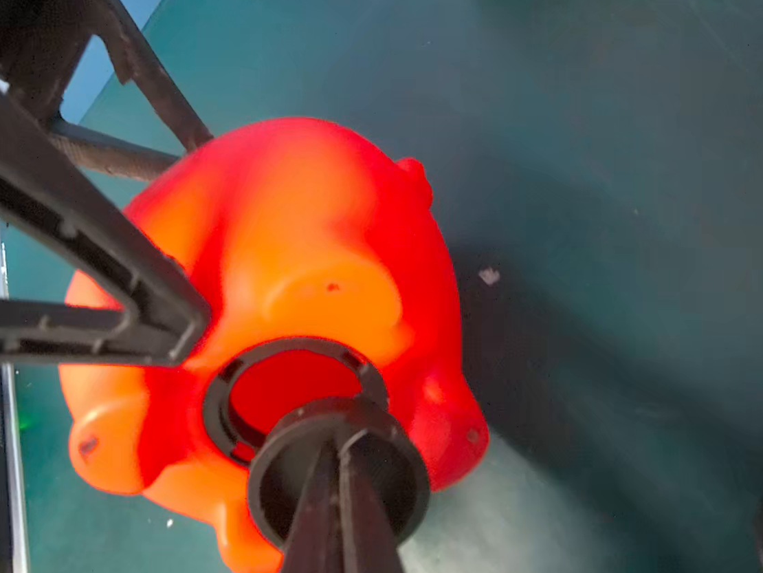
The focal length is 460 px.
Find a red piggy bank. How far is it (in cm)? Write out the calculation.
Location: (289, 217)
Endpoints: (69, 405), (457, 297)
Size in pixels = √((457 - 69)² + (405 - 297)²) = 403 px
Actual size ≈ 9.4 cm
Depth = focal length · actual size / size in pixels = 460 · 9.4 / 403 = 10.7 cm
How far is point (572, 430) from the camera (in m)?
0.132
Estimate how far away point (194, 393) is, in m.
0.105
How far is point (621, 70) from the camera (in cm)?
16.8
